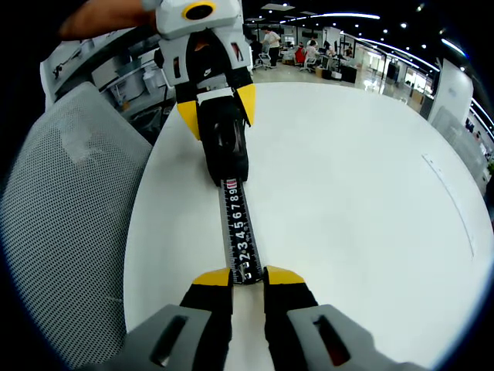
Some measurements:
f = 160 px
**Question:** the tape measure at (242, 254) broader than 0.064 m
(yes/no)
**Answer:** No.

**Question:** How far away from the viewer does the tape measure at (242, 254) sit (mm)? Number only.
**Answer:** 122

